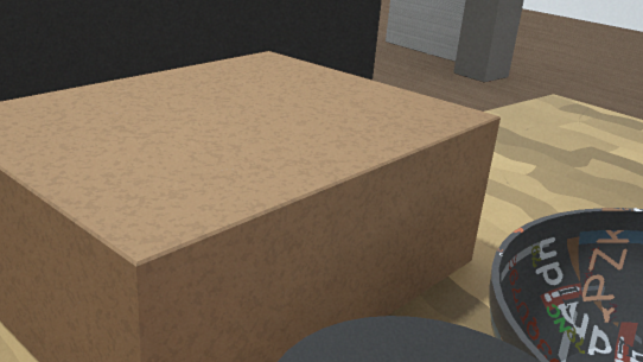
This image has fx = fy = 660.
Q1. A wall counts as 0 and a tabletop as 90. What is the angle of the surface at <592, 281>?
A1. 30°

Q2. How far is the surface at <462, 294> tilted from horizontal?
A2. 0°

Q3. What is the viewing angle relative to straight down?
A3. 66°

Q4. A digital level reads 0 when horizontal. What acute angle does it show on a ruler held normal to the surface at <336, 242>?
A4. 0°

